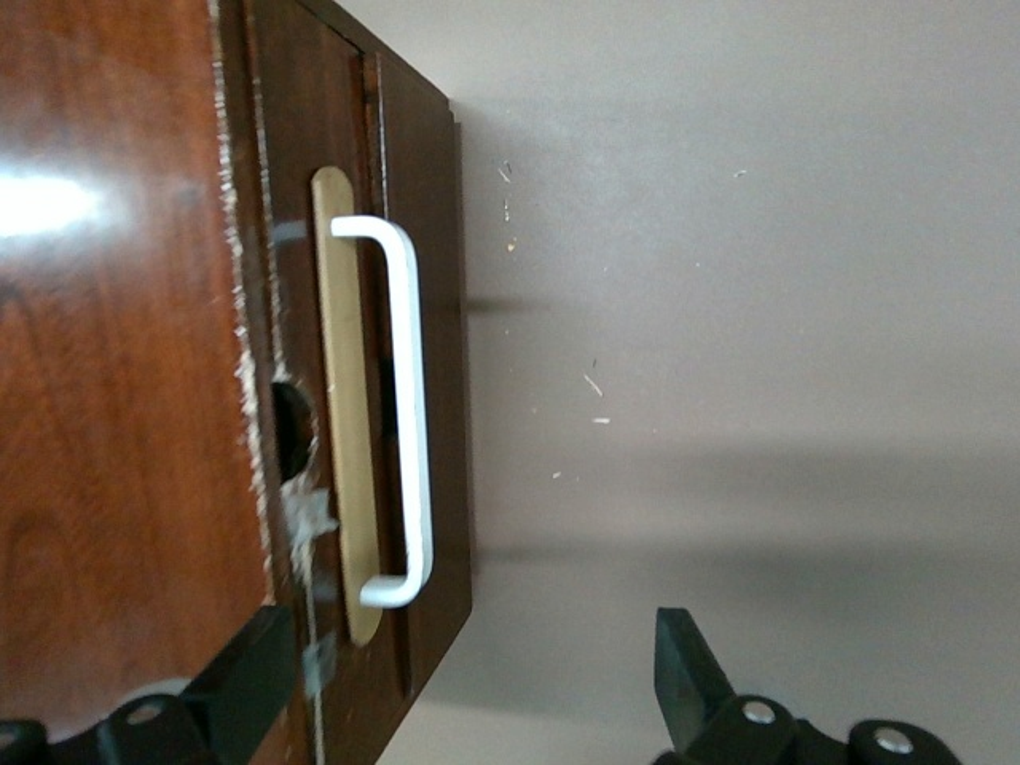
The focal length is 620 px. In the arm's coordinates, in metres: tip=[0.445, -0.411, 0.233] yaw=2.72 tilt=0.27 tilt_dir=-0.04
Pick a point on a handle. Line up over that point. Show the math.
Handle: at (384, 590)
Where the gripper would land: (594, 416)
Gap right in the picture ≈ -0.068 m
Gap up in the picture ≈ -0.041 m
Picture right, in the arm's axes = (cos(yaw), sin(yaw)) = (cos(2.72), sin(2.72)) = (-0.912, 0.409)
Picture up, in the arm's axes = (-sin(yaw), cos(yaw)) = (-0.409, -0.912)
Move = gap right · picture right + gap up · picture up = -0.068 · (-0.912, 0.409) + (-0.041) · (-0.409, -0.912) = (0.079, 0.010) m
Target = tip + move = (0.445, -0.411) + (0.079, 0.010) = (0.524, -0.401) m
Distance to move = √(0.079² + 0.010²) = 0.080 m
Already lined up (within 0.02 m)? 0.080 ≥ 0.02, so no
